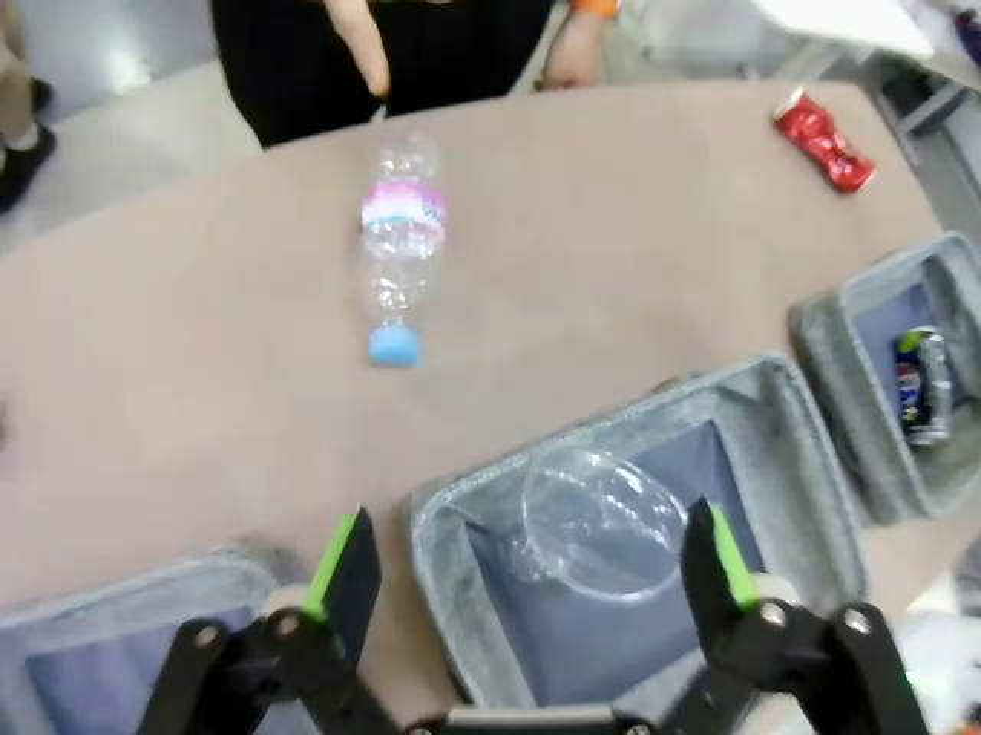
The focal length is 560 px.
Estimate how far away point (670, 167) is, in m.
0.470
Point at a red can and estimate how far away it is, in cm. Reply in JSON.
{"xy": [802, 118], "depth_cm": 49.2}
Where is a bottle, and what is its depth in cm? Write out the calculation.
Location: (403, 213)
Opposite edges: (362, 246), (442, 249)
Apparent size = √((442 − 362)² + (249 − 246)²) = 80 px
Real size ≈ 5.4 cm
Distance from the camera = focal length × real size / apparent size = 560 × 5.4 / 80 = 37.8 cm
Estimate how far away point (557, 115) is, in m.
0.456
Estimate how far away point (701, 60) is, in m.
1.838
